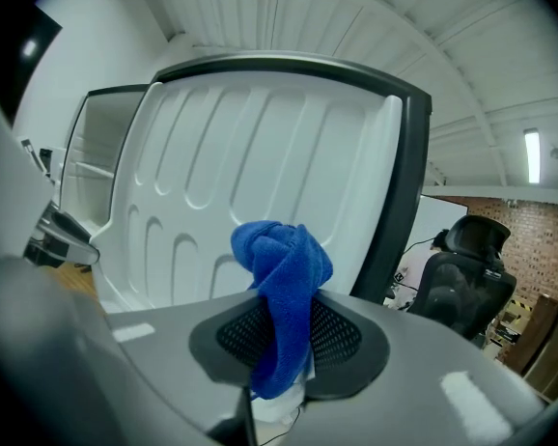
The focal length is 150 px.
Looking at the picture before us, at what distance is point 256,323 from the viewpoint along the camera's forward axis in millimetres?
83

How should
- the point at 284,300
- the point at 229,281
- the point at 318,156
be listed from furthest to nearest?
the point at 229,281
the point at 318,156
the point at 284,300

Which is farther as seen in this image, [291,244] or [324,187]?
[324,187]

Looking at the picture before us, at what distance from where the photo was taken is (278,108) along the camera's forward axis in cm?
11.9

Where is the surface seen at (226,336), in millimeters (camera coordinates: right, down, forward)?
(-27, 57, 62)

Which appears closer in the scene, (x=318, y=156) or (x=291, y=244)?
(x=291, y=244)

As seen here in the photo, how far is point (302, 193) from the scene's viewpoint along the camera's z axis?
0.121 m

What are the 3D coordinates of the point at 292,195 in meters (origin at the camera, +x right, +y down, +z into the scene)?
(0.012, -0.024, 0.123)

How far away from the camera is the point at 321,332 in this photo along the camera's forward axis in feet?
0.273

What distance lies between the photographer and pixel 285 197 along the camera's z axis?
12.5 centimetres

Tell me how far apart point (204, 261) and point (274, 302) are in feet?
0.318

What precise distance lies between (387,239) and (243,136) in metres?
0.158

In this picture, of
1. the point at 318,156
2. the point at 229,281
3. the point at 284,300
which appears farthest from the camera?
the point at 229,281

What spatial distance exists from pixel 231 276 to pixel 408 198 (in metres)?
0.177

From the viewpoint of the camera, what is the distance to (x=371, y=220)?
0.097 m

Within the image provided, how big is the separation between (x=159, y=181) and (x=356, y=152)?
0.733ft

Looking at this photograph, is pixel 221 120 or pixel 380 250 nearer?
pixel 380 250

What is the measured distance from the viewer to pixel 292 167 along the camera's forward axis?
122 mm

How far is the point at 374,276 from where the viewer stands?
10.1 centimetres

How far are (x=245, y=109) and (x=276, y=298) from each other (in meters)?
0.172

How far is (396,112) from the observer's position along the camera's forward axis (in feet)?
0.272

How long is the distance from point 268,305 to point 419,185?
0.490 ft

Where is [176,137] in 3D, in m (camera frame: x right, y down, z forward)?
(-0.129, -0.103, 0.146)
